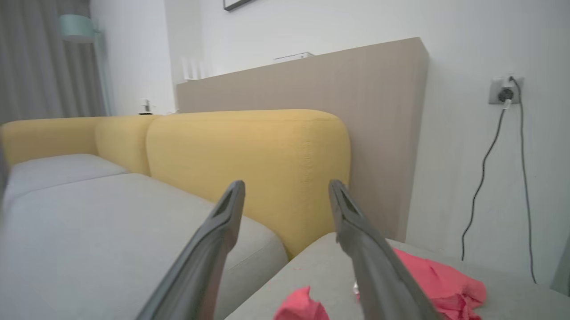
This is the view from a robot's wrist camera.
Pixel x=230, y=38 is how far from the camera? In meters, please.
about 1.451 m

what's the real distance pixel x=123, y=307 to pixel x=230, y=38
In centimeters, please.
about 157.5 cm

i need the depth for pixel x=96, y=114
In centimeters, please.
about 258.8 cm

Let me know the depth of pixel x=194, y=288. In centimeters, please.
about 6.2 cm

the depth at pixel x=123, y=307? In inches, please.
about 13.9 in

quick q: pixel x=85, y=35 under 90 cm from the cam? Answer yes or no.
no

